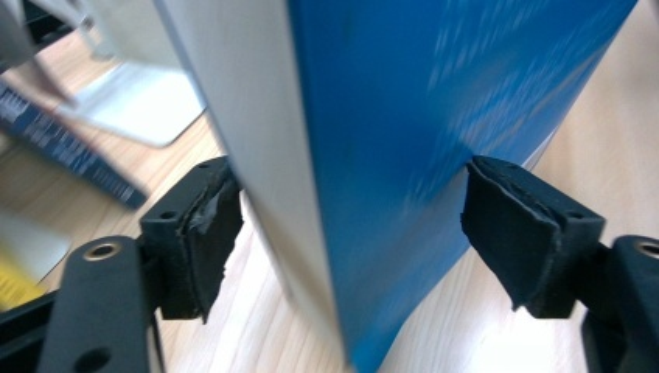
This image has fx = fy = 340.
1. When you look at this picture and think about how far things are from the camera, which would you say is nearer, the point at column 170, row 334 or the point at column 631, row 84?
Should be the point at column 170, row 334.
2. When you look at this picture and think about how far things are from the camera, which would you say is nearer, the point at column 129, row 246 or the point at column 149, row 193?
Should be the point at column 129, row 246.
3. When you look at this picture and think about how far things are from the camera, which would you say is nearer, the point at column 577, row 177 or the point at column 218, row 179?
Should be the point at column 218, row 179.
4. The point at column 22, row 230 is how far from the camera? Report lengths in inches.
Looks like 8.3 inches.
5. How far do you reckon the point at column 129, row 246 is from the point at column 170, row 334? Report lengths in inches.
Looks like 4.8 inches.
